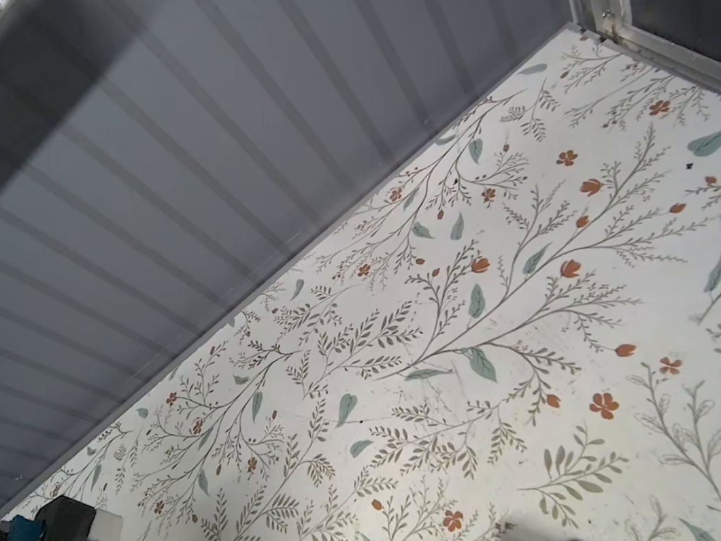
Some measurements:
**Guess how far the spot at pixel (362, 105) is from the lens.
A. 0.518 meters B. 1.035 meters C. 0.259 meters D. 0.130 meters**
A. 0.518 meters

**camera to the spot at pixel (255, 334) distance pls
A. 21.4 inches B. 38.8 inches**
A. 21.4 inches

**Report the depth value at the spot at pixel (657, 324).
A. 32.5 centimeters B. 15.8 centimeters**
A. 32.5 centimeters

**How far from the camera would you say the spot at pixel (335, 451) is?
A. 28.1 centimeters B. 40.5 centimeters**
B. 40.5 centimeters

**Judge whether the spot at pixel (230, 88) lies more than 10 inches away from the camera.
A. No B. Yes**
B. Yes

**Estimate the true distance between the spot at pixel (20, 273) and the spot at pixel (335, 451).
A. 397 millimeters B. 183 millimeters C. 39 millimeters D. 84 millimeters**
A. 397 millimeters

